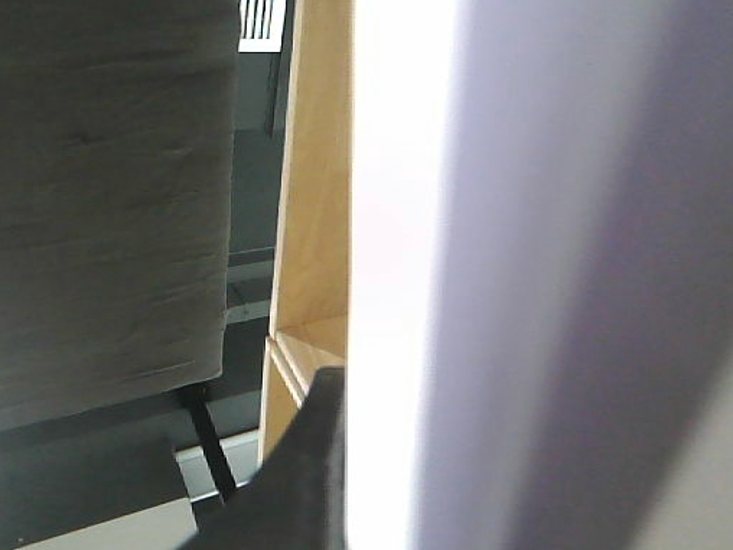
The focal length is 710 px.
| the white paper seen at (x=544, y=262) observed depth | 5.5 centimeters |
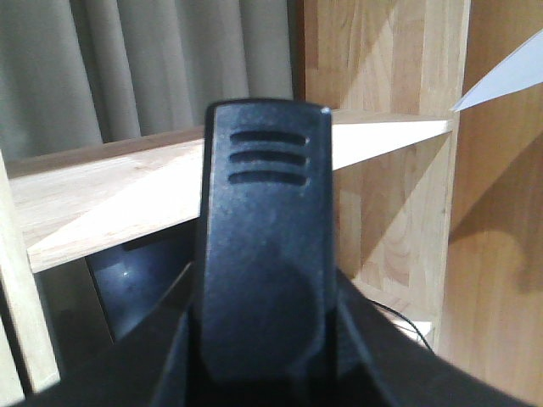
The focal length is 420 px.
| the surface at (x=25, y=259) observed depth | 26.2 centimeters |
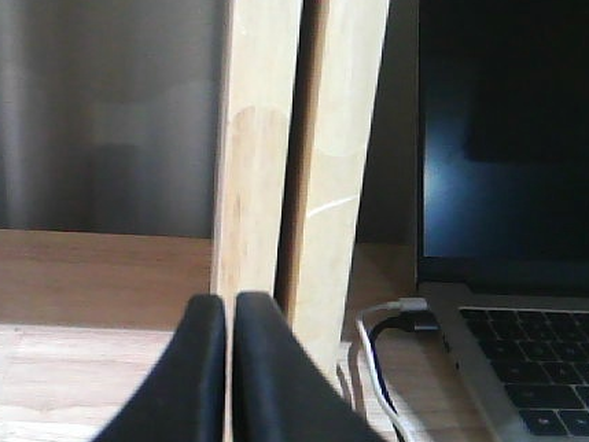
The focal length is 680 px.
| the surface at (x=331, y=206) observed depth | 21.8 centimeters |
